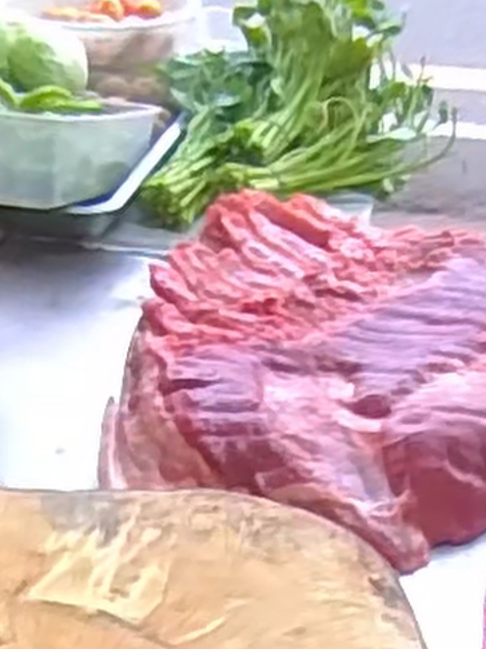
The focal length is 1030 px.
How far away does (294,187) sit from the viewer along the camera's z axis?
1.065m

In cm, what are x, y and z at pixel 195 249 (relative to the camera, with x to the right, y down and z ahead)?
(-4.0, -6.3, 90.4)

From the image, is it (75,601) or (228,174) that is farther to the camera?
(228,174)

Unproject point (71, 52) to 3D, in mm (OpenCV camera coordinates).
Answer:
(-188, -297, 1212)

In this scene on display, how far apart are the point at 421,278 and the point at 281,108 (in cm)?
37.1

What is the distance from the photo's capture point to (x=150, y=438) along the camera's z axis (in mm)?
723

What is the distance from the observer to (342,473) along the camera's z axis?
699 mm

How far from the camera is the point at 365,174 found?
44.65 inches

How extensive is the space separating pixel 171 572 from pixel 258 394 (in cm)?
21.9

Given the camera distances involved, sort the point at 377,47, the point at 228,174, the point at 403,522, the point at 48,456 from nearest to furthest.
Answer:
the point at 403,522
the point at 48,456
the point at 228,174
the point at 377,47

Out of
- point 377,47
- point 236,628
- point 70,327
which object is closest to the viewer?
point 236,628

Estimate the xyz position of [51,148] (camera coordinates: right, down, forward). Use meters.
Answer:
(-0.167, -0.152, 0.955)

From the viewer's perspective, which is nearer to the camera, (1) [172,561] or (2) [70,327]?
(1) [172,561]

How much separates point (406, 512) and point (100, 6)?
98.2cm

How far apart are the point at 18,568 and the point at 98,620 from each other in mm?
56

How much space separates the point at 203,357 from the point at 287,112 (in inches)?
17.63

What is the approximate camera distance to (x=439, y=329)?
0.821 meters

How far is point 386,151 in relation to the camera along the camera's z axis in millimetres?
1123

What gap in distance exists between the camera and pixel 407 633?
0.514 metres

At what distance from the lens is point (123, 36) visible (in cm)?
134.6

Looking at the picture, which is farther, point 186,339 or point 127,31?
point 127,31

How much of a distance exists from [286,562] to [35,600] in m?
0.133

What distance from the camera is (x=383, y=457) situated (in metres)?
0.714
